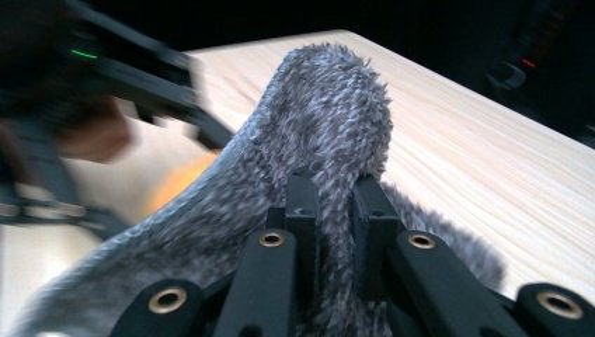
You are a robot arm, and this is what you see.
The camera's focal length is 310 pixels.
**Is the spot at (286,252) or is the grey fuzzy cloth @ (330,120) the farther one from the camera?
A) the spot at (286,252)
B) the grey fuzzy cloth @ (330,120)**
B

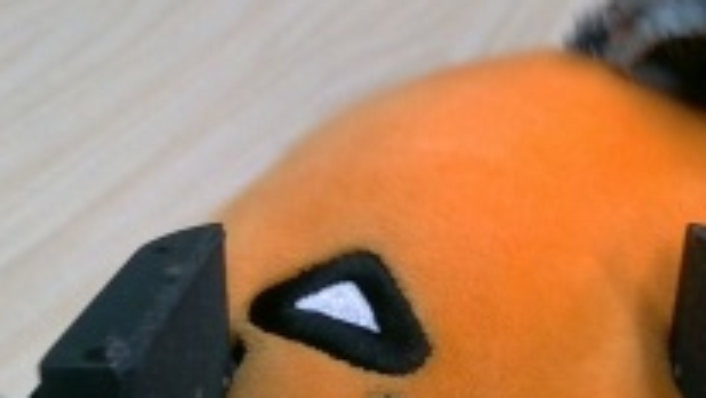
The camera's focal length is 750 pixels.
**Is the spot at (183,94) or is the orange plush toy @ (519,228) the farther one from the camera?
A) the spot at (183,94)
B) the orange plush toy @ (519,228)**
A

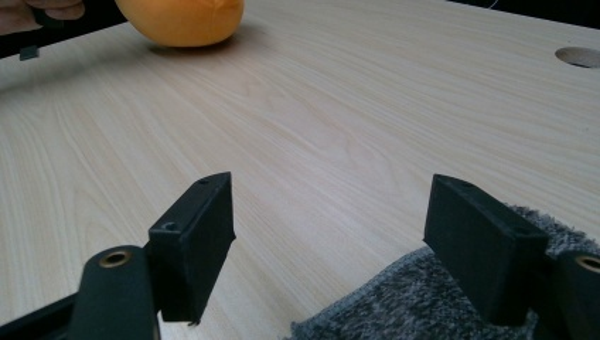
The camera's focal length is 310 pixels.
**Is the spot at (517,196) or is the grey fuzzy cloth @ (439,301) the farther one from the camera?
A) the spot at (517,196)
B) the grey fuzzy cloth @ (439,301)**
A

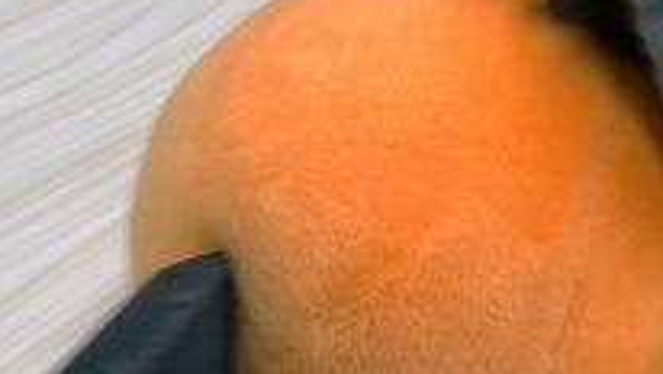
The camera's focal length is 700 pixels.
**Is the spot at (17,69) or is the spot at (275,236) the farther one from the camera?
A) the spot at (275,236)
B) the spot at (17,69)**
B

